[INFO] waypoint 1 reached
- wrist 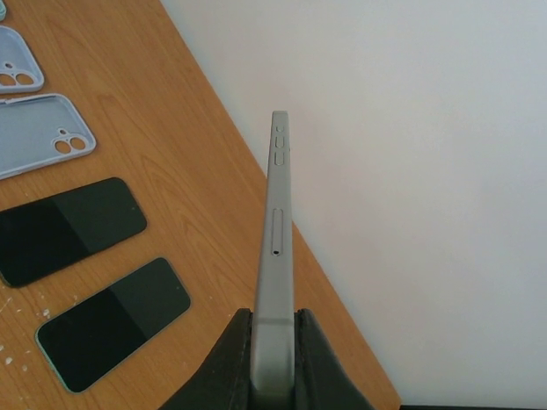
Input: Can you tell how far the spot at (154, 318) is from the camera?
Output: approx. 14.5 in
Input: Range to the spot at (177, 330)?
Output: approx. 15.3 in
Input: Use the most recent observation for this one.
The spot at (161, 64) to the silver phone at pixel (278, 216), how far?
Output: approx. 19.9 in
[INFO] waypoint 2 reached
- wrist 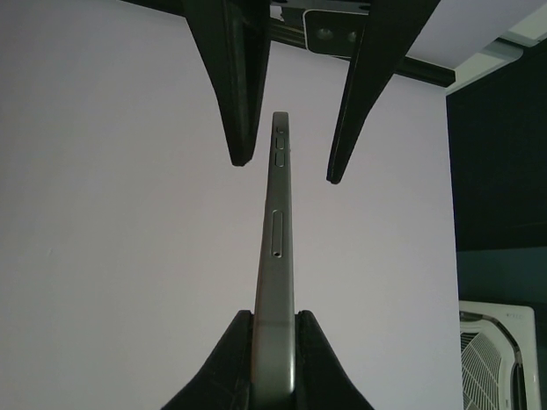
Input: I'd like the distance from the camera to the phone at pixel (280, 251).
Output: approx. 4.0 in
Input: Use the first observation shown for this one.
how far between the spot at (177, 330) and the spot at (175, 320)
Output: approx. 0.5 in
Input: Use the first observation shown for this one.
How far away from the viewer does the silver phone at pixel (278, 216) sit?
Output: approx. 4.1 in
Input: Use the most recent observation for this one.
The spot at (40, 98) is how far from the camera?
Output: approx. 21.2 in
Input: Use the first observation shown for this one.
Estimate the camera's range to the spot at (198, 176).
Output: approx. 19.5 in
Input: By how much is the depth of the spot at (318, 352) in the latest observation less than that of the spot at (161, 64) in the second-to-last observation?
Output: 17.8 in
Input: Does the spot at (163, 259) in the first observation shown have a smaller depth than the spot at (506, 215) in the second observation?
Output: yep
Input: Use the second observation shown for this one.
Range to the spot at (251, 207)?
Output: approx. 24.0 in
